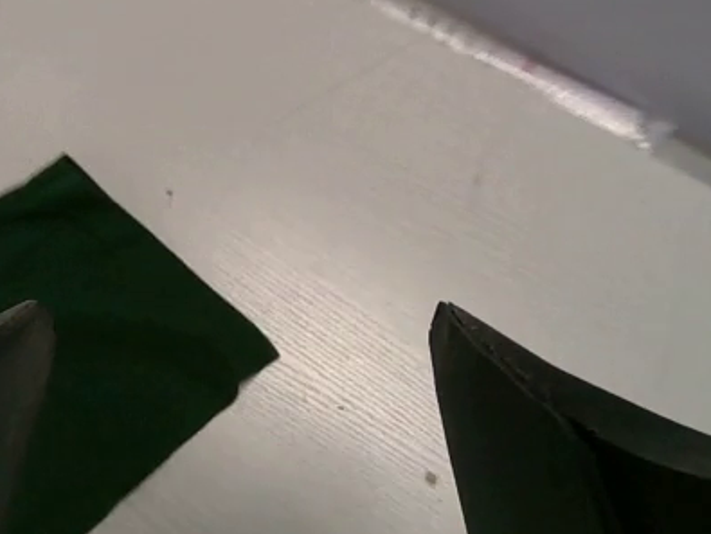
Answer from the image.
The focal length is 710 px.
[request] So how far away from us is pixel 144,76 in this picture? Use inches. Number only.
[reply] 15.6
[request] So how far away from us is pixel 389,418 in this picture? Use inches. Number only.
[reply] 14.1
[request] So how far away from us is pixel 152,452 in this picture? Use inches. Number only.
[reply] 13.5
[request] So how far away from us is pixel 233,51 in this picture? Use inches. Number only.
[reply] 15.8
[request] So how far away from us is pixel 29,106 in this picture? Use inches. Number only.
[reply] 15.3
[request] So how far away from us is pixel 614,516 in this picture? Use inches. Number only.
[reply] 3.0
